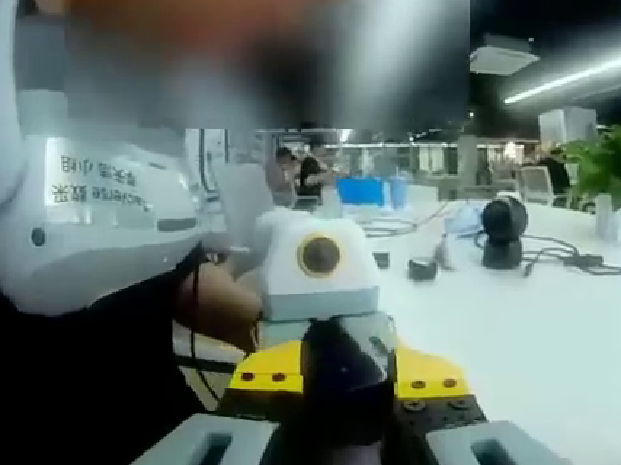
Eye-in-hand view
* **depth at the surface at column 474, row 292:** 43.9 cm
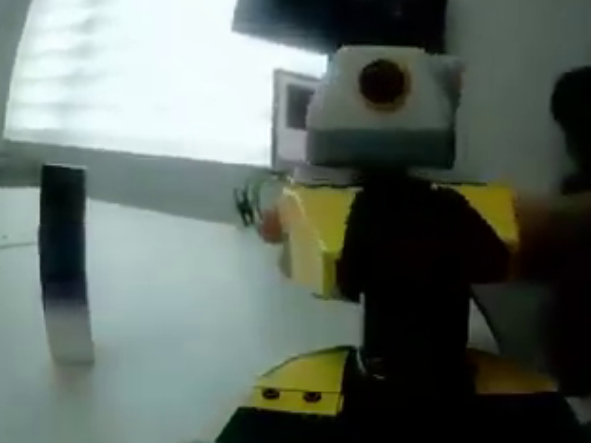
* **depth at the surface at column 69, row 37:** 158.2 cm
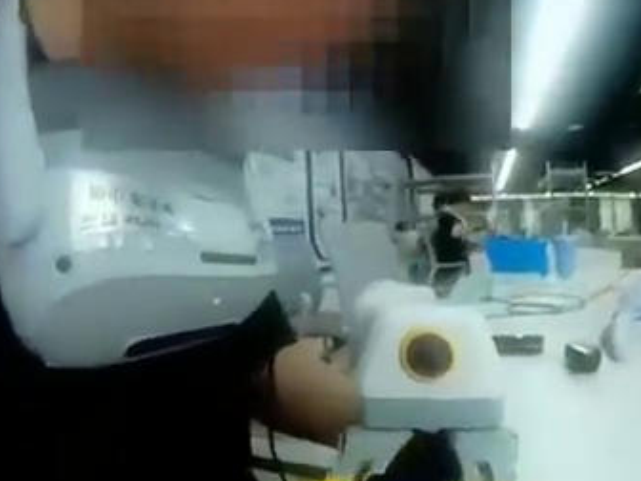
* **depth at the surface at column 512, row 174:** 500.3 cm
